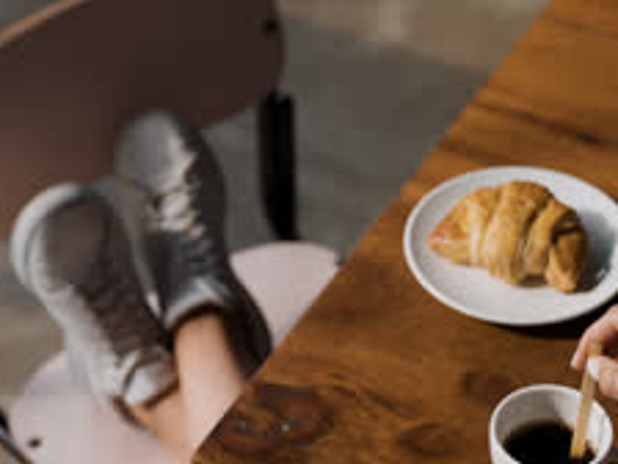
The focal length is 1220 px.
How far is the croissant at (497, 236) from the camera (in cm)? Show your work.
Edge pixels: (436, 223), (582, 278)
Physical size ~ 13.2 cm
Size in pixels = sqrt((582 - 436)**2 + (278 - 223)**2) = 156 px
Distance = focal length * physical size / size in pixels = 1220 * 13.2 / 156 = 103.2 cm
